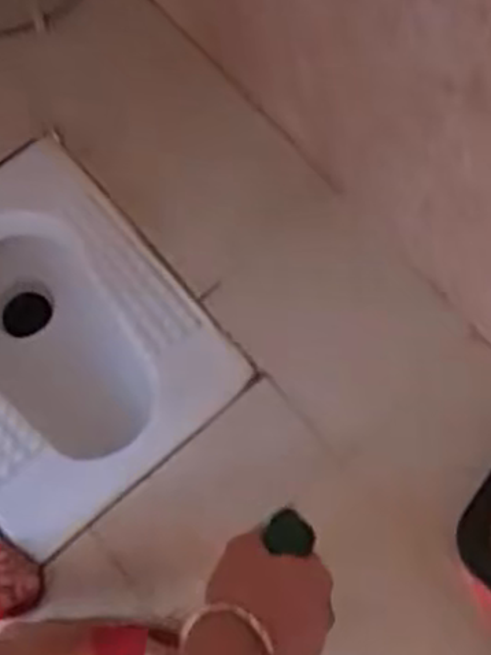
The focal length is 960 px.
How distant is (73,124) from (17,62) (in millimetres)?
129

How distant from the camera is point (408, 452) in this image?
1288mm

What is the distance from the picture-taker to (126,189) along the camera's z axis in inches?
58.64

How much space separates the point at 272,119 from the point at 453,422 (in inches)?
19.88

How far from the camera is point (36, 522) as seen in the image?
4.332 feet

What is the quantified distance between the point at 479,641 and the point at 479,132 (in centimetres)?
63.3

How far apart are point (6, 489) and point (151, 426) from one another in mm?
205

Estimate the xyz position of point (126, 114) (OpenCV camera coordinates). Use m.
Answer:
(-0.186, -0.332, 1.479)

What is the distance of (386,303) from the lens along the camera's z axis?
1372mm

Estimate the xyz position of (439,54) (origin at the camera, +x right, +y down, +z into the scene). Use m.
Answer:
(0.195, -0.274, 0.927)

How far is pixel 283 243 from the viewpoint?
56.62 inches

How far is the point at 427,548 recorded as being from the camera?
48.71 inches

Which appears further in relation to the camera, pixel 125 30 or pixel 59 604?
pixel 125 30

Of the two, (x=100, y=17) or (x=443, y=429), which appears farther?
(x=100, y=17)

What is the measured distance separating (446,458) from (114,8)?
835 mm

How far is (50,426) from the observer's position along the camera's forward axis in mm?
1553

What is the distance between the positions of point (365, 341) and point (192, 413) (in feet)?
0.861

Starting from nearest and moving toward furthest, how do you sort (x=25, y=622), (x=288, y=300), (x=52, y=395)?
(x=25, y=622) < (x=288, y=300) < (x=52, y=395)

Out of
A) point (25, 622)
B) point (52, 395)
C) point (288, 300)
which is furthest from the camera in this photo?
point (52, 395)

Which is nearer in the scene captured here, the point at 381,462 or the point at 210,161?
the point at 381,462

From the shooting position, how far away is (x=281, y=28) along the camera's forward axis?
1.182 meters

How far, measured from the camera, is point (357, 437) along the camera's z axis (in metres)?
1.320

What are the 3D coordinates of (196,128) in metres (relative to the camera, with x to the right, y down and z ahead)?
(-0.076, -0.309, 1.465)
